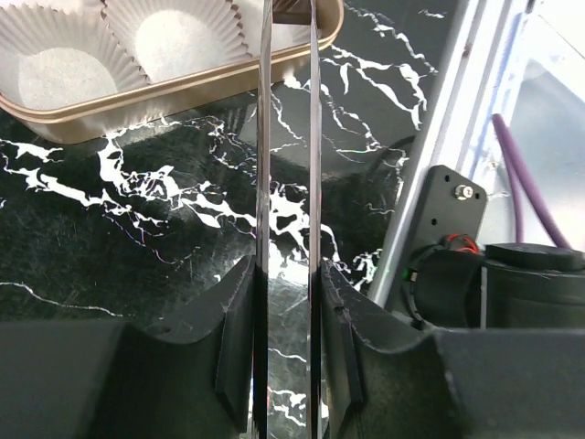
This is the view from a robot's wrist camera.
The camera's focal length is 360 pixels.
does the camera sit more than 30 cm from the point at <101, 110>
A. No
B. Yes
A.
